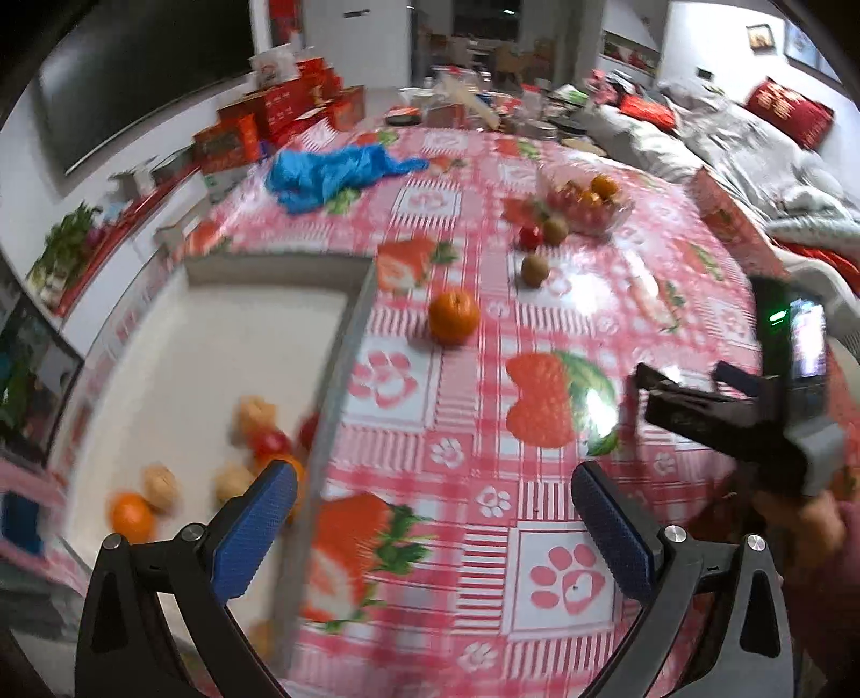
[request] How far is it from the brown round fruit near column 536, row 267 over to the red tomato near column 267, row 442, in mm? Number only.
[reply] 242
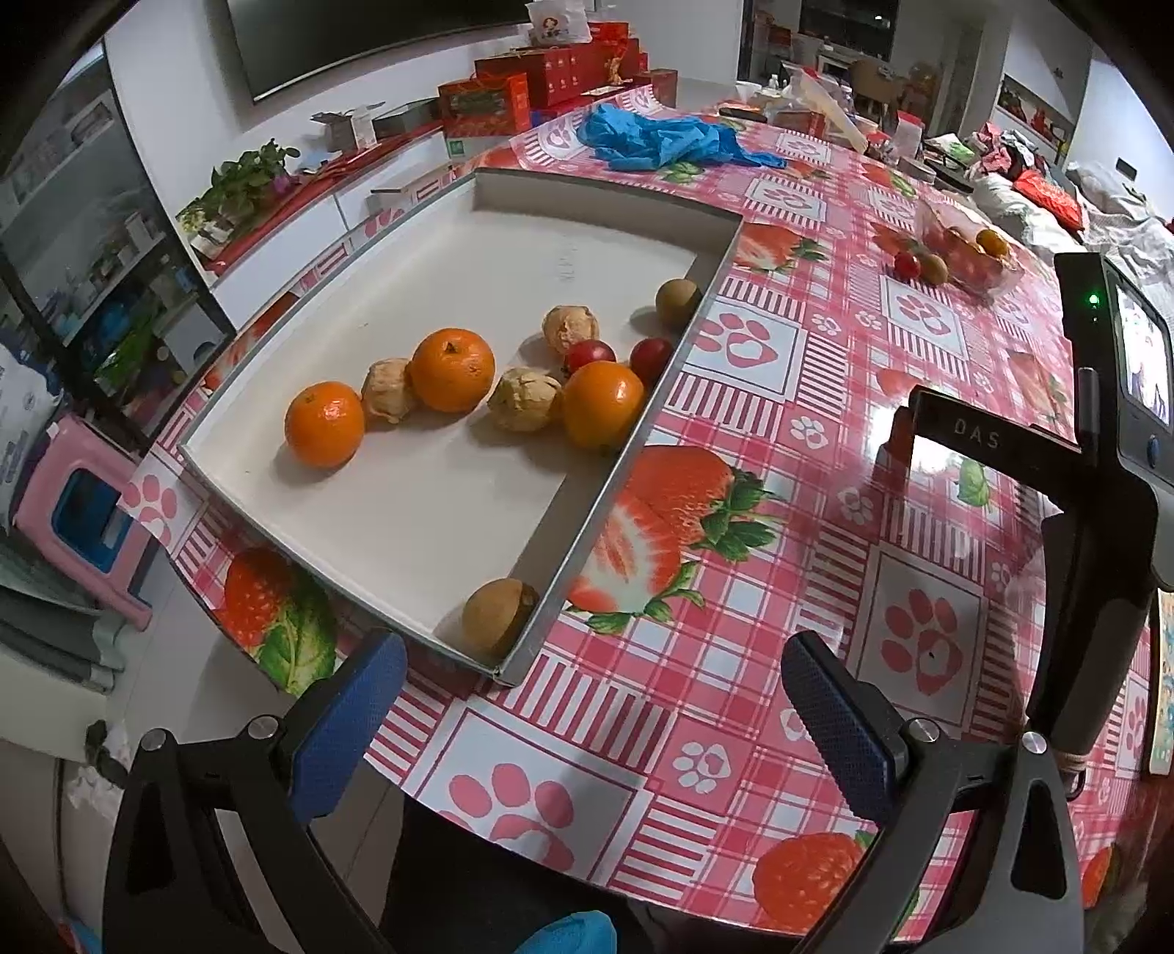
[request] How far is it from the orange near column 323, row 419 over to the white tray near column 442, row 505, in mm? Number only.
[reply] 65
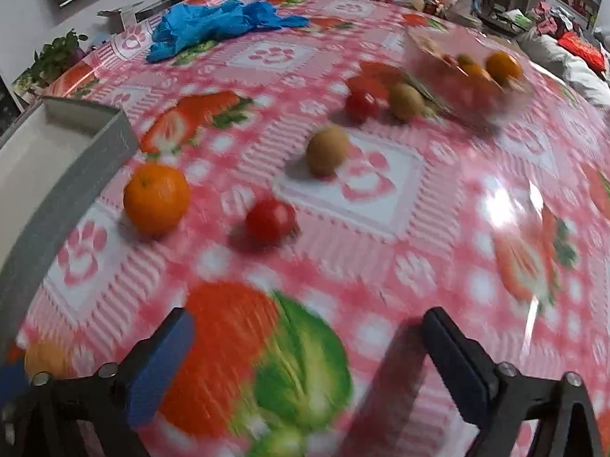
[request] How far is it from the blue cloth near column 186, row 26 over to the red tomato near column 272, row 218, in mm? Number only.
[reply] 309
